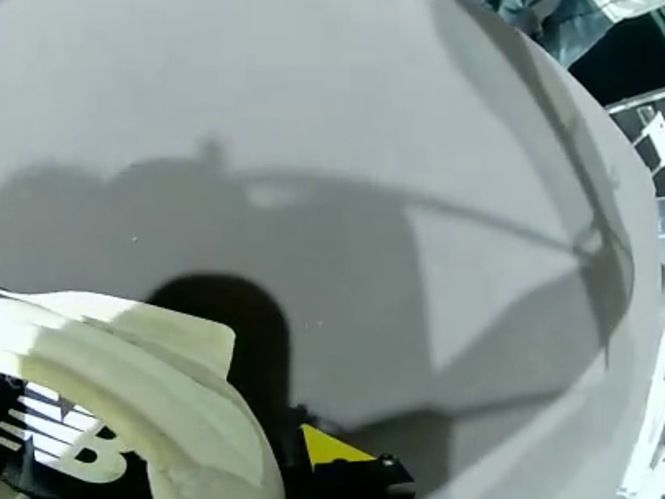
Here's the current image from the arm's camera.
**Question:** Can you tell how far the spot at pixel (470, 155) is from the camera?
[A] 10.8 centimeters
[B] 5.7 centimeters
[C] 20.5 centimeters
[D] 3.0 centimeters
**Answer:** C

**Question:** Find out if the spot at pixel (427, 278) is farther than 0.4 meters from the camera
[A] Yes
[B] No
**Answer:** B

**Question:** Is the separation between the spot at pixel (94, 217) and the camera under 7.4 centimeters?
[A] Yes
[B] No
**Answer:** B

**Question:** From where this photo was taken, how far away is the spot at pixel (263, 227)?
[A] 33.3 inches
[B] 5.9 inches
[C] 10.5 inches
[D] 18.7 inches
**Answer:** B

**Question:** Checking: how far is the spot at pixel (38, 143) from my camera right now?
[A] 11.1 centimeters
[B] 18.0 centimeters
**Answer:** A

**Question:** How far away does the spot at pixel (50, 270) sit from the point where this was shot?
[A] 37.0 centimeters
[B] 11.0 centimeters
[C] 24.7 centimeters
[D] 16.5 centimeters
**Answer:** B

